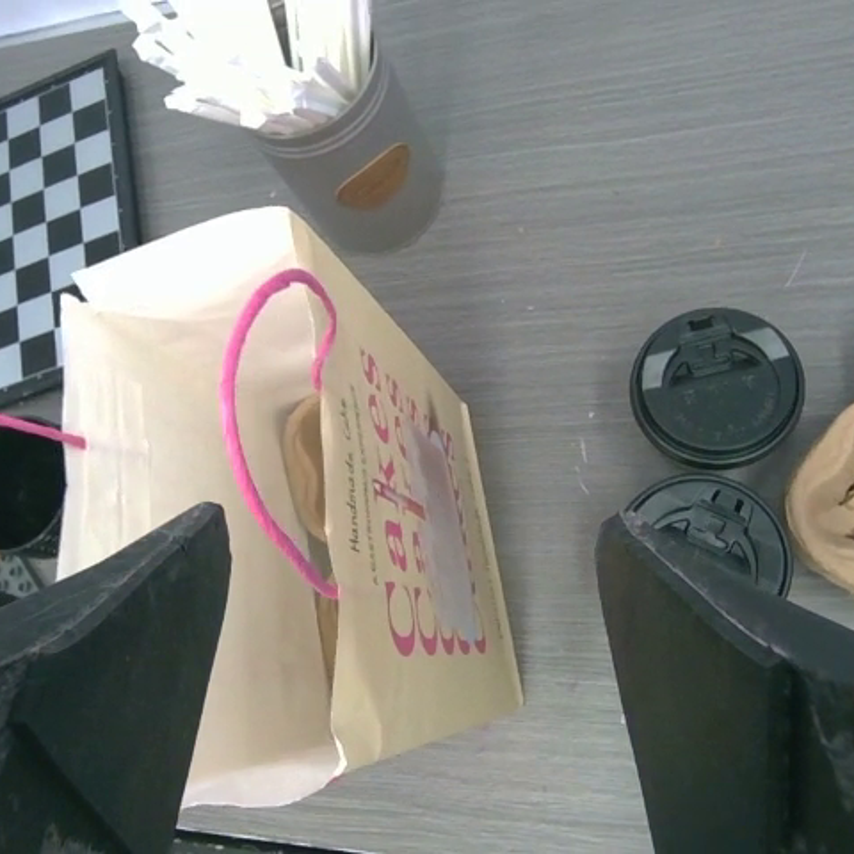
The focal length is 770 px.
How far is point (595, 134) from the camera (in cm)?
57.8
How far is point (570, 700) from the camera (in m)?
0.486
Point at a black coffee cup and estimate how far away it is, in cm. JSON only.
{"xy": [9, 488], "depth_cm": 52.5}
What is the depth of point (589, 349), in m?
0.538
